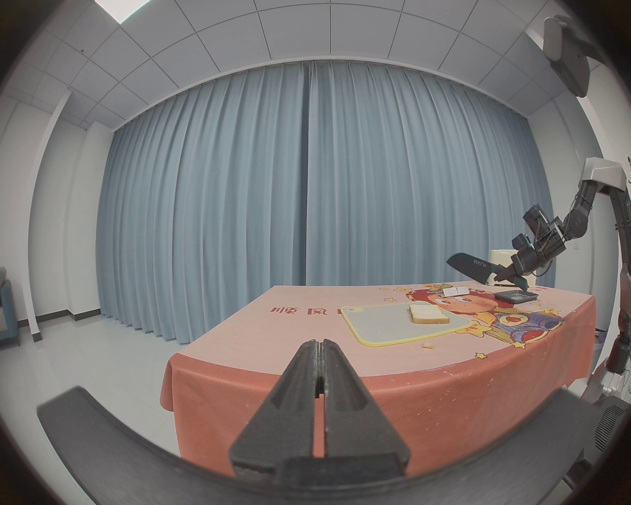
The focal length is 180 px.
1. Say the depth of the spot at (299, 256). Use metres. A rough figure will do.
~1.2 metres
2. The spot at (210, 111) further away than the spot at (448, 354)?
yes
3. I'd like the distance from the camera to the spot at (271, 273). Use metres. A rough figure will do.
~1.3 metres
4. Tell me if the spot at (392, 212) is beyond 0.66 metres from the camera.
yes
5. What depth would a depth sensor at the camera report for the spot at (442, 304)? Use metres. A rough figure will do.
~0.4 metres
